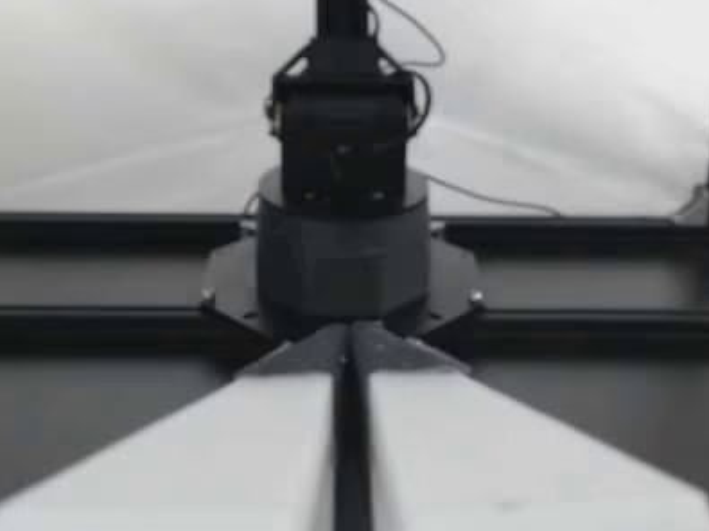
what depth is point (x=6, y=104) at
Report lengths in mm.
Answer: 1046 millimetres
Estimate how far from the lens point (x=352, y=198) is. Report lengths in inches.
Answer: 30.2 inches
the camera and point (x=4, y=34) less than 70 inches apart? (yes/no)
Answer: yes
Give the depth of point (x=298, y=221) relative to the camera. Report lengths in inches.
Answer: 30.0 inches
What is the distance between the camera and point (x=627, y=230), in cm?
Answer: 93.4 centimetres
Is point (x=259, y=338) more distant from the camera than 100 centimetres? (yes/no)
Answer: no
